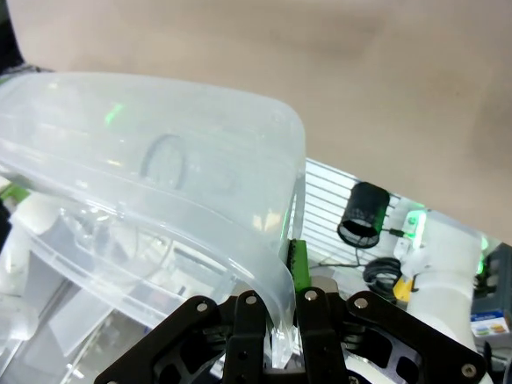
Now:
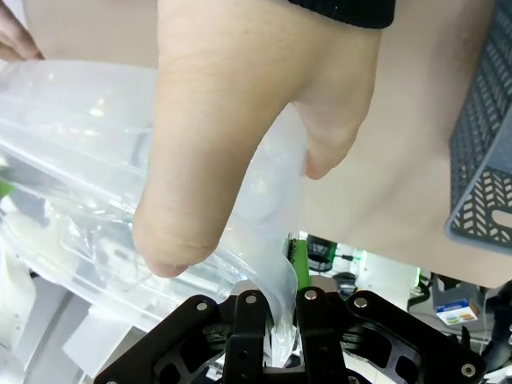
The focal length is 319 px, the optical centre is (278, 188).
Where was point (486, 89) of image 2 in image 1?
out of view
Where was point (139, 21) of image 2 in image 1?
out of view
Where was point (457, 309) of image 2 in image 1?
[489, 320]
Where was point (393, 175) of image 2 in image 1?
[494, 75]
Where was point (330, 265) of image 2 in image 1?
[375, 240]
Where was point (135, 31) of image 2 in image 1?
out of view
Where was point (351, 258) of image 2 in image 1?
[401, 234]
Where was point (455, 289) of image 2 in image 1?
[487, 298]
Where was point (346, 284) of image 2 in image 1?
[384, 272]
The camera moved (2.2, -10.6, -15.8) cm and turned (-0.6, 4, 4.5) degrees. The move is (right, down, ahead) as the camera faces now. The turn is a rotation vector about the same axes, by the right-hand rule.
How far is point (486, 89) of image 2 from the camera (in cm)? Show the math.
In image 1: out of view, so can't triangulate
Depth ≈ 23.4 cm
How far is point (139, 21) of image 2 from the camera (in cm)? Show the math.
In image 1: out of view, so can't triangulate
Depth ≈ 34.2 cm
